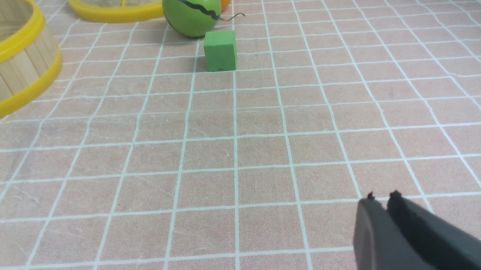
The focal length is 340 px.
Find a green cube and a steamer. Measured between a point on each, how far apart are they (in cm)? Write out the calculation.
Green cube: at (220, 50), depth ≈ 38.6 cm
Steamer: at (26, 71), depth ≈ 36.5 cm
Offset in the image plane ≈ 20.7 cm
Depth offset = 38.6 - 36.5 = 2.1 cm
Distance = √(offset in the image plane² + depth offset²) = √(20.7² + 2.1²) = 20.8 cm
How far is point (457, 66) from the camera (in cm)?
38.6
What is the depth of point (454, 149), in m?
0.294
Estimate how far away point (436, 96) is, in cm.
34.9
